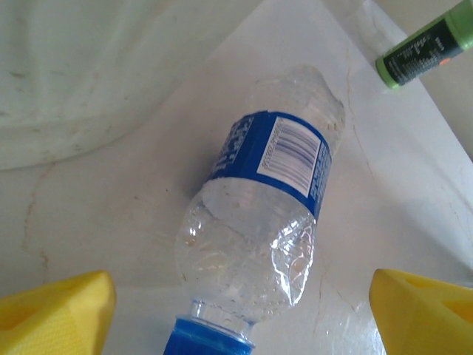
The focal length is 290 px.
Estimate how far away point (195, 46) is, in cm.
8.9
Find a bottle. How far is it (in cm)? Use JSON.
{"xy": [245, 240], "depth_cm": 10.8}
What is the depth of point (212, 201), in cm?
11.6
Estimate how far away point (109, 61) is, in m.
0.066
